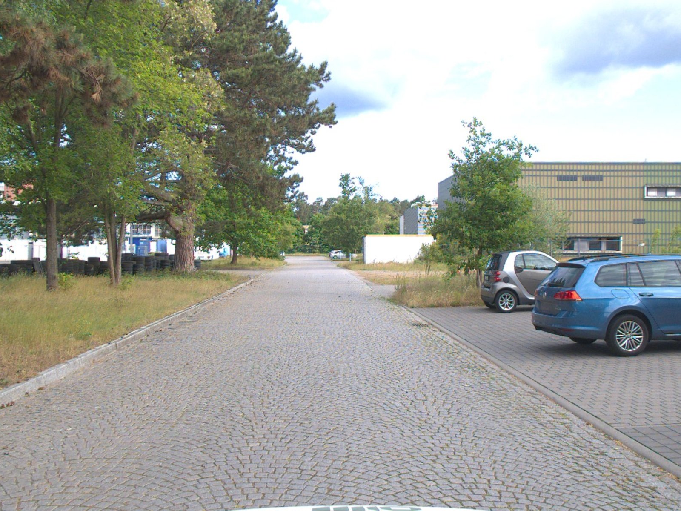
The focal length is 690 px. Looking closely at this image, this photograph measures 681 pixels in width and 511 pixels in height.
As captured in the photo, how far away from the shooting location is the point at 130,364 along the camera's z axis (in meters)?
10.0

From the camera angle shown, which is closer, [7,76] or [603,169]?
[7,76]

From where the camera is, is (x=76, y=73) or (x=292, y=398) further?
(x=76, y=73)

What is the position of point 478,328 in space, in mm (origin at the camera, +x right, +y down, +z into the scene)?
(2994, 1498, 14959)

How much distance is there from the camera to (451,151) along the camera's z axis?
2233 cm

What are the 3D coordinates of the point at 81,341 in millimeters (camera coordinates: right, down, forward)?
(-4083, 1285, 10764)

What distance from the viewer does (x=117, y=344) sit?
37.5 ft

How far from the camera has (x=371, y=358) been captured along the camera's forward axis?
33.1 ft

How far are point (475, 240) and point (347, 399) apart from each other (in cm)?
1490

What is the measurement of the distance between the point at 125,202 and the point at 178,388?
13335 millimetres

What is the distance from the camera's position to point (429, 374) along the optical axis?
9.00 meters

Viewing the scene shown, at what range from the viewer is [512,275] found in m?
18.2

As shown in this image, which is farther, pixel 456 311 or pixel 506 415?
pixel 456 311

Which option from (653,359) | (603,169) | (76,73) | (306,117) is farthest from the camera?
(603,169)

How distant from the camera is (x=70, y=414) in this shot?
6728mm

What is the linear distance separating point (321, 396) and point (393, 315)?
10617 millimetres

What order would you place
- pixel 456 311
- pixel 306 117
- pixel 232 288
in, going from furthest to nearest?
1. pixel 306 117
2. pixel 232 288
3. pixel 456 311

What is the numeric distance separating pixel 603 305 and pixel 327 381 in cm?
491

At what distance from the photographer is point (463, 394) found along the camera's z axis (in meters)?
7.81

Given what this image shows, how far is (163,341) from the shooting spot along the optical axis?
1269 centimetres

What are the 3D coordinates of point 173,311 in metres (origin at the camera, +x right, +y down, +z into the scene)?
(-4.16, 1.32, 17.11)

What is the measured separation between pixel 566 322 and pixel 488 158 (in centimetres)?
1214

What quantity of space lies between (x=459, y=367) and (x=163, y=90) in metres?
10.6
